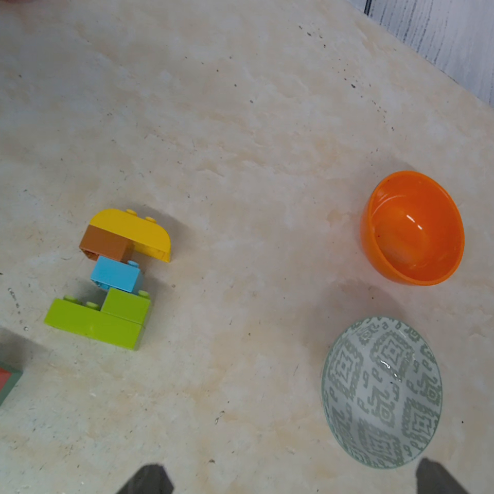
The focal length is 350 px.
For my lab report, what is the width of the patterned bowl @ (381, 377)?
A: 5.1 centimetres B: 10.5 centimetres
B
